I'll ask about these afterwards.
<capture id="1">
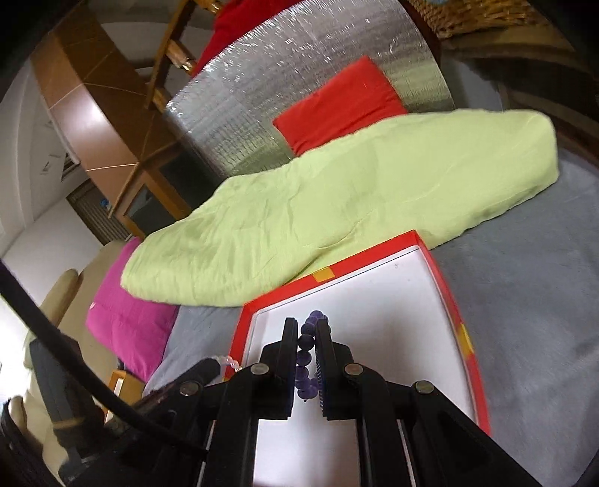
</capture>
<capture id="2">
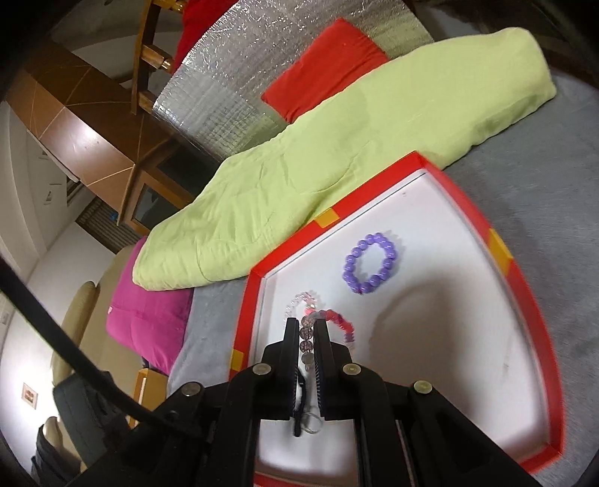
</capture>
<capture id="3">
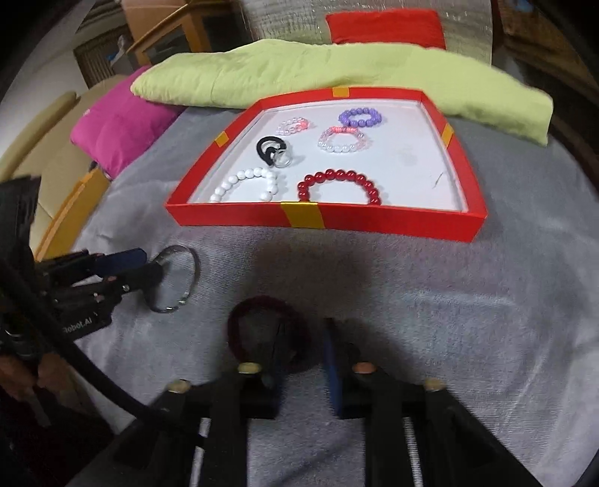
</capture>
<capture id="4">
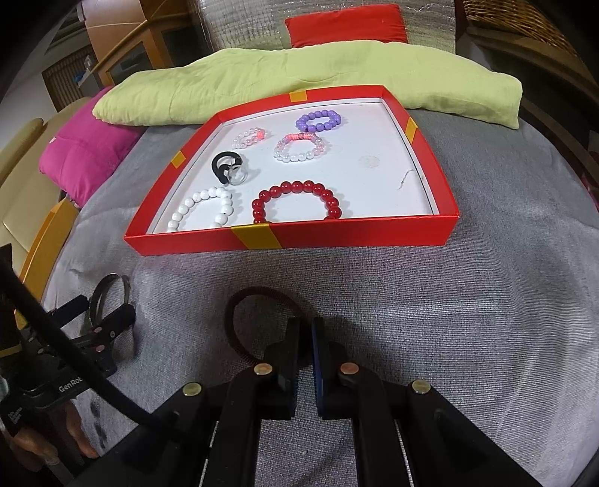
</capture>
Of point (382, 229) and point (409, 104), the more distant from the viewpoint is point (409, 104).
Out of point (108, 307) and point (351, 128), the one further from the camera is point (351, 128).
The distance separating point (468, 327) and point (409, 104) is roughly 31.5 centimetres.
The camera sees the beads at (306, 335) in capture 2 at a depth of 12.4 centimetres.
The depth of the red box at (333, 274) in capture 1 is 28.8 centimetres.
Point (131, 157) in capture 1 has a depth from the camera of 64.5 centimetres.
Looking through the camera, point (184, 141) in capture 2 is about 79.0 centimetres away.
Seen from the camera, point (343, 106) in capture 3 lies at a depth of 27.8 centimetres.
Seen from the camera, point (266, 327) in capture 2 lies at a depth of 27.0 centimetres.
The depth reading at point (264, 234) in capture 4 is 14.1 centimetres.
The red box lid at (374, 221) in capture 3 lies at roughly 14.5 centimetres from the camera.
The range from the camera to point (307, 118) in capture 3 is 27.2 centimetres.
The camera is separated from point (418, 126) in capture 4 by 22.8 centimetres.
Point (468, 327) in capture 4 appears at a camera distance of 10.5 centimetres.
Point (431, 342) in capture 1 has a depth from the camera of 17.4 centimetres.
